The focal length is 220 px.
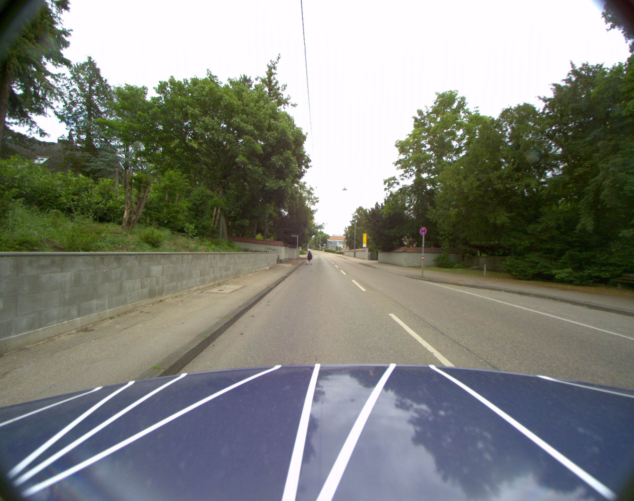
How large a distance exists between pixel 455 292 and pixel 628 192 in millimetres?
6345

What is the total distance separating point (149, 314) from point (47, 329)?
1.82m

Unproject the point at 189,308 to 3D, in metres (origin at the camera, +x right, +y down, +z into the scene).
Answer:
(-3.24, 1.39, 5.60)

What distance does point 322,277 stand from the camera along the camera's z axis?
1353cm

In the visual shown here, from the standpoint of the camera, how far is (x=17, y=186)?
226 inches

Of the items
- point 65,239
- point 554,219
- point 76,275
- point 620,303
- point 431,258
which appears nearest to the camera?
point 76,275

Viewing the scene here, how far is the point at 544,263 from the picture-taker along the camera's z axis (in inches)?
451

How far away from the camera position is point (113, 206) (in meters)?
8.10

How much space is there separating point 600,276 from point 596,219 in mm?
3132

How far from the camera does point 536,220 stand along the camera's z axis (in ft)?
42.0

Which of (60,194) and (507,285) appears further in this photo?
(507,285)

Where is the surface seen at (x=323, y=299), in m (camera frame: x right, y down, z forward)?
(0.20, 1.56, 7.54)

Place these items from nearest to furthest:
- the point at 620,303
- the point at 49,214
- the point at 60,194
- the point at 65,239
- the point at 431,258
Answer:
1. the point at 65,239
2. the point at 49,214
3. the point at 60,194
4. the point at 620,303
5. the point at 431,258

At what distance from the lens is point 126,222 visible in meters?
7.67

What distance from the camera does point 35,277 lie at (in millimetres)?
3068

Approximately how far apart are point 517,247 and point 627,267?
3.73m

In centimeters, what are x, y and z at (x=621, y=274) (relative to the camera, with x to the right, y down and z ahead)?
(1329, 92, 975)

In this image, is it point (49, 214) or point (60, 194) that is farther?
point (60, 194)

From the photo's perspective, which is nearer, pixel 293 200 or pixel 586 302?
pixel 586 302

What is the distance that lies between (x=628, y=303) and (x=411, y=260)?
585 inches

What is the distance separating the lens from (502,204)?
515 inches

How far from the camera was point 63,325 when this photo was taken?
11.2ft

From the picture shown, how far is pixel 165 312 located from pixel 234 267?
17.2 feet
